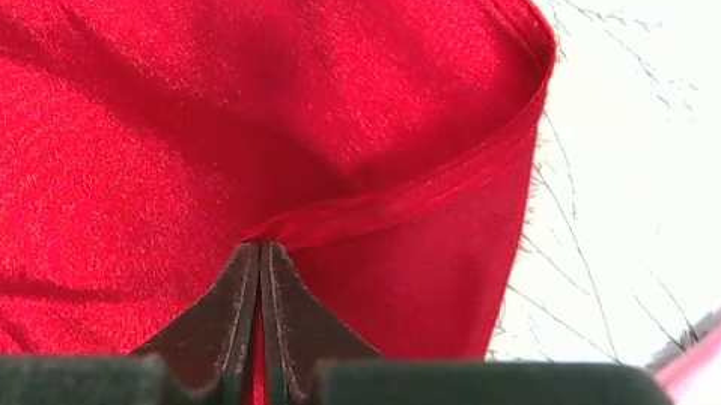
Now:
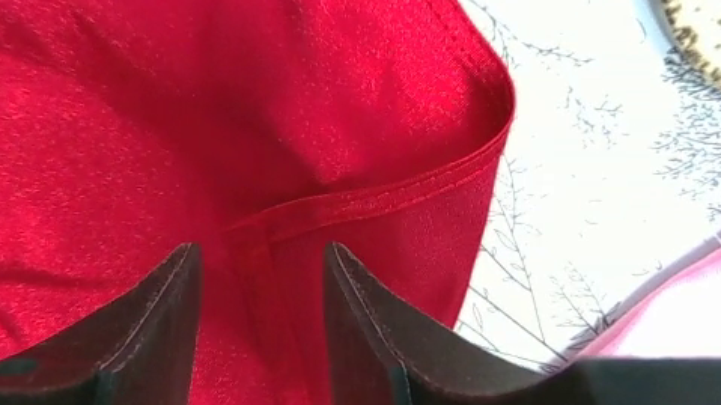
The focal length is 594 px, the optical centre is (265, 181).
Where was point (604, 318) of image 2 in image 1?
[691, 331]
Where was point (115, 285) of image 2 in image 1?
[126, 297]
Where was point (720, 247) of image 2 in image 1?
out of view
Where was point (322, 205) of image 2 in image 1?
[345, 206]
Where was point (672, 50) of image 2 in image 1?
out of view
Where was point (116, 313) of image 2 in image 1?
on the gripper
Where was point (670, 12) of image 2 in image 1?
out of view
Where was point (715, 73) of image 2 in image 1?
out of view
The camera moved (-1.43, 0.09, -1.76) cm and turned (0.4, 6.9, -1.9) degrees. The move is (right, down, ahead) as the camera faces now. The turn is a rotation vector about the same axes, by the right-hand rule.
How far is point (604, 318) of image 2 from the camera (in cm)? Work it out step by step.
Same point in image 1: (691, 331)
Lens distortion: small
With the camera's turn undone = (691, 331) rotated by (-0.4, -6.9, 1.9) degrees = (587, 336)
Disparity in y = 336 - 318 = 18 px
Pixels from centre = 336 - 181 = 155 px
Depth = (focal length * move down - pixels from centre * move ahead) / disparity = (594 * 0.09 - 155 * (-1.76)) / 18 = (53.46 - (-272.8)) / 18 = 326.26 / 18 = 18.1 cm
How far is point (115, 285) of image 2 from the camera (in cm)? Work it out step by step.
Same point in image 1: (126, 297)
Lens distortion: small
With the camera's turn undone = (126, 297) rotated by (-0.4, -6.9, 1.9) degrees = (44, 300)
Disparity in x = 44 - 115 = -71 px
Pixels from centre = 44 - 265 = -221 px
Depth = (focal length * move right - pixels from centre * move ahead) / disparity = (594 * (-1.43) - (-221) * (-1.76)) / (-71) = (-849.42 - 388.96) / (-71) = -1238.38 / (-71) = 17.4 cm
